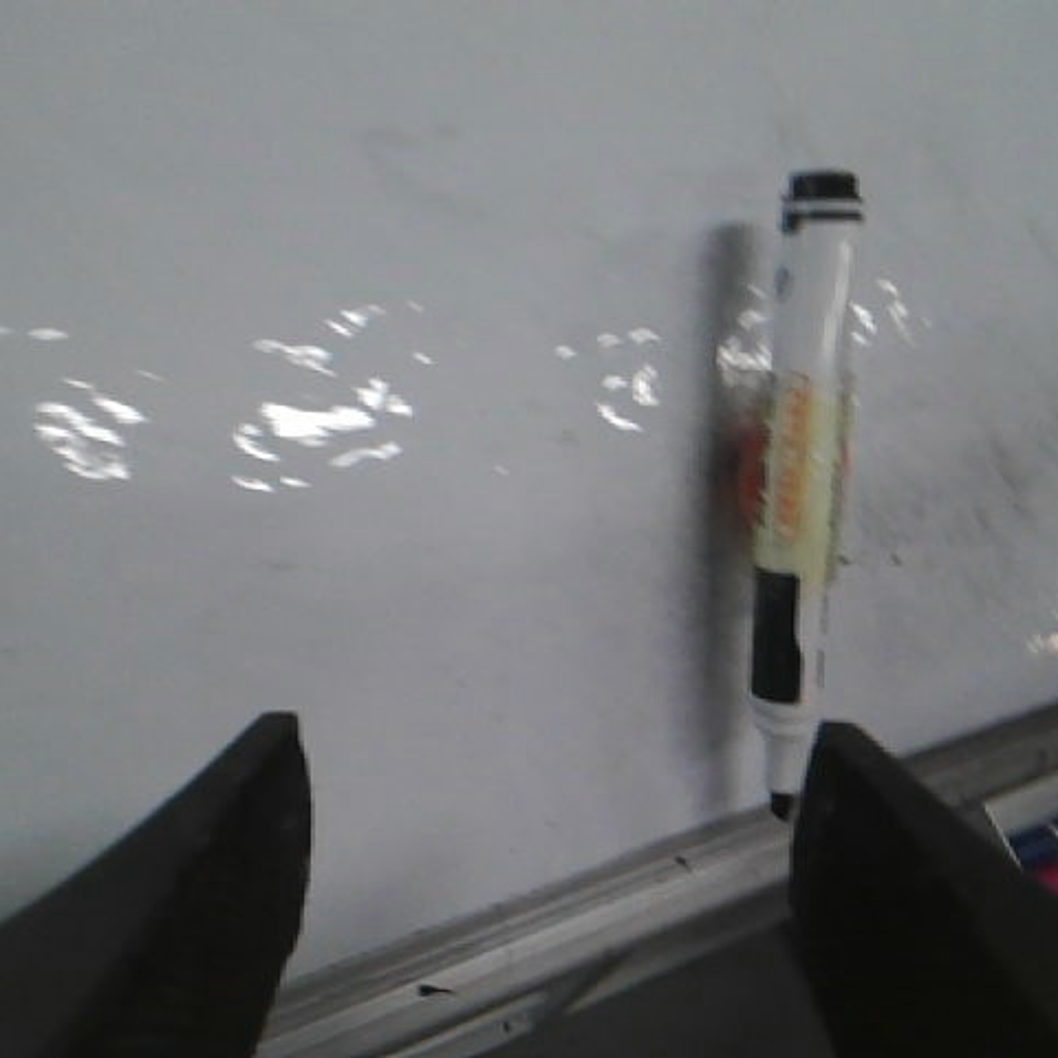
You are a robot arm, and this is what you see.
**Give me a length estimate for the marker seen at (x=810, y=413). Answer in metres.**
0.136 m.

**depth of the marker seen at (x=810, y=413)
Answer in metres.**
0.218 m.

